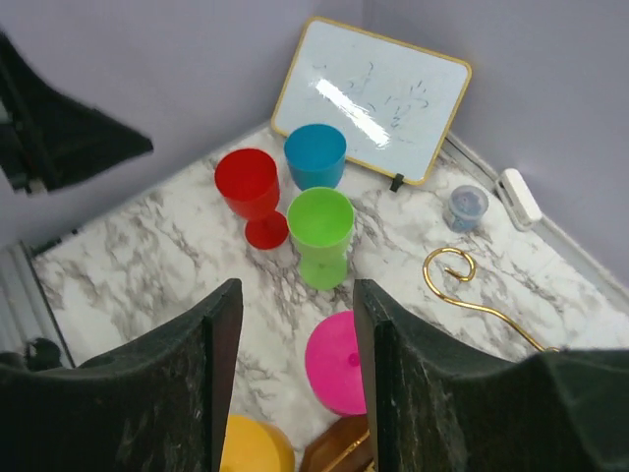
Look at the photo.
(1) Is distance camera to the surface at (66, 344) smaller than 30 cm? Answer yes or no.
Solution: no
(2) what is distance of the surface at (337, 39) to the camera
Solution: roughly 66.8 cm
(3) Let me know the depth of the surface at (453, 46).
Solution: roughly 62.7 cm
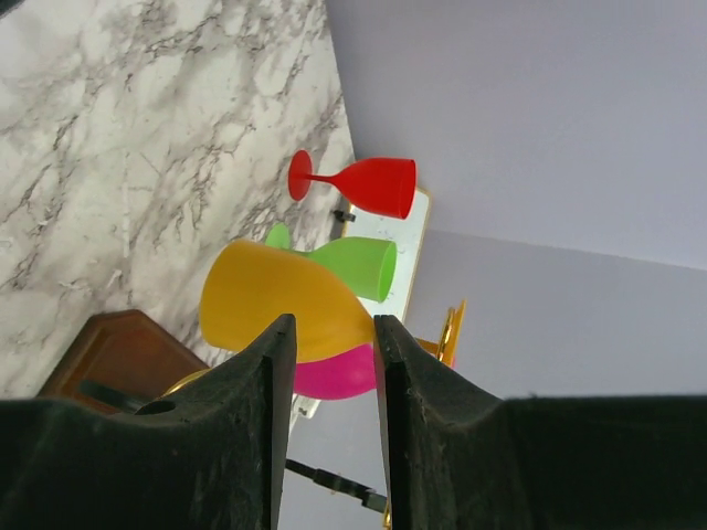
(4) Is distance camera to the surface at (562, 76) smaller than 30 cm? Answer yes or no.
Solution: no
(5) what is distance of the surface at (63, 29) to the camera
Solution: roughly 28.2 cm
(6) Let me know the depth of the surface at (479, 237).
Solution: roughly 100.9 cm
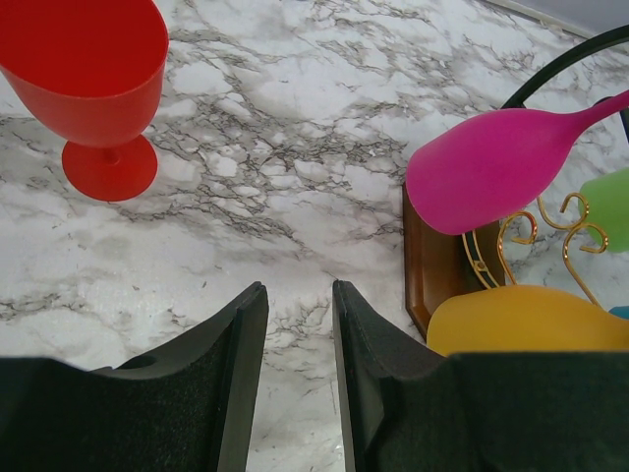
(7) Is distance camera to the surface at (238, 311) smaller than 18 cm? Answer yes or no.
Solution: yes
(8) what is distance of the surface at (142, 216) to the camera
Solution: roughly 33.6 cm
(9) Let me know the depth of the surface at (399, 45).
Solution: roughly 51.7 cm
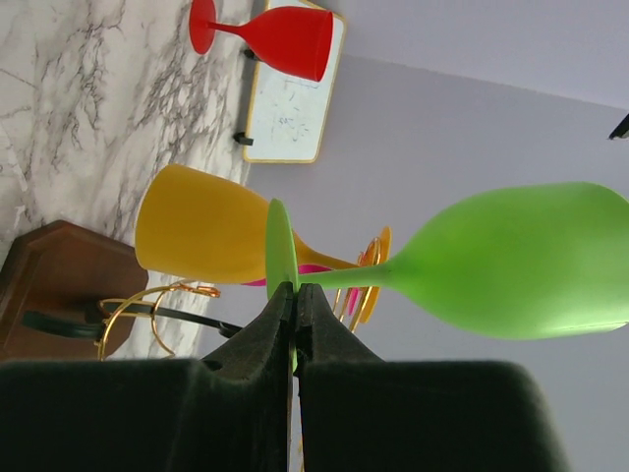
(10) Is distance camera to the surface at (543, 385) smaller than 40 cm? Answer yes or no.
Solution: no
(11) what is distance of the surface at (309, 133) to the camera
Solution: roughly 83.3 cm
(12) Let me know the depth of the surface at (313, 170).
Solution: roughly 88.2 cm
